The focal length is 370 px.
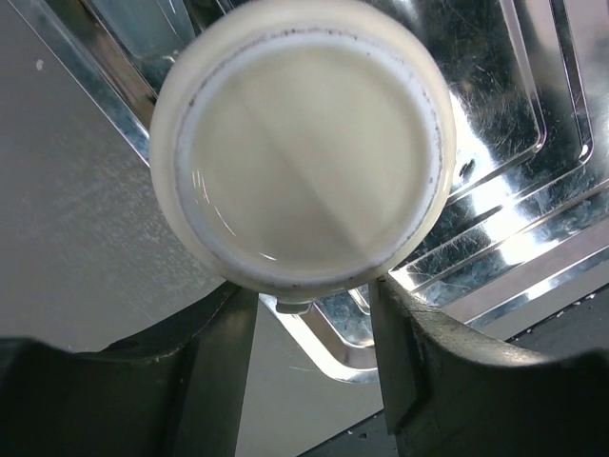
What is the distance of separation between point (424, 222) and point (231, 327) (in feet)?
0.202

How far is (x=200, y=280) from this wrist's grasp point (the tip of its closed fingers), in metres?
0.082

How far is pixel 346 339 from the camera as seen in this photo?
235 mm

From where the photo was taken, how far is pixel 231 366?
10.4cm

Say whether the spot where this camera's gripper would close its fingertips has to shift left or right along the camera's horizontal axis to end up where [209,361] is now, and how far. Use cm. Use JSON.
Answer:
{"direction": "left", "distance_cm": 2.3}

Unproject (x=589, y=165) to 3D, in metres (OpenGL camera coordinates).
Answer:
(0.155, 0.035, -0.204)

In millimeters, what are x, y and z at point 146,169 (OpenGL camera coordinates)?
(-77, 28, -174)

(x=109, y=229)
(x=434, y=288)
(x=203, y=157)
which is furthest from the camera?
(x=434, y=288)

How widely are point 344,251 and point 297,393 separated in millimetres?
181

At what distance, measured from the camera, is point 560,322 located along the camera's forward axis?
25.3cm

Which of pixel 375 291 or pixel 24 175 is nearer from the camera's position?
pixel 375 291

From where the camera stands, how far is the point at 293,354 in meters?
0.236

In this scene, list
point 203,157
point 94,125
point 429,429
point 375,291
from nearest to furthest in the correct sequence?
point 429,429
point 203,157
point 375,291
point 94,125

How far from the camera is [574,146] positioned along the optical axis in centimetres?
19.8

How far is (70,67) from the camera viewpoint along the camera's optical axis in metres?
0.146

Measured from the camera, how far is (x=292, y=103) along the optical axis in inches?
3.45

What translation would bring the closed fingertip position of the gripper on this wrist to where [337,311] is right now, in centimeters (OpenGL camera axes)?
(1.6, -3.1, -7.5)

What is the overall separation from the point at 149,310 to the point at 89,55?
13.0 cm

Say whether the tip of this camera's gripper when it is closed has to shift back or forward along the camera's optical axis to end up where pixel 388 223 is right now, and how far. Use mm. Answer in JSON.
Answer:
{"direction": "back", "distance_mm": 45}

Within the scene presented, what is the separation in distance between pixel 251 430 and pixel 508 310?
0.626ft

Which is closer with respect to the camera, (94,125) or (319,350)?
(94,125)

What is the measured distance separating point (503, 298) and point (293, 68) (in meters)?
0.207

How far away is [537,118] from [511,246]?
0.074 meters

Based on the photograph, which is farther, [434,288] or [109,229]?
[434,288]

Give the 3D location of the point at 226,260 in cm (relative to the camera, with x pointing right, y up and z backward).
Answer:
(-2.2, -0.9, -10.2)

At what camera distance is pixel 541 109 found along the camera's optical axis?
0.612 ft

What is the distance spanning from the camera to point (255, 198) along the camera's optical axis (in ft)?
0.319
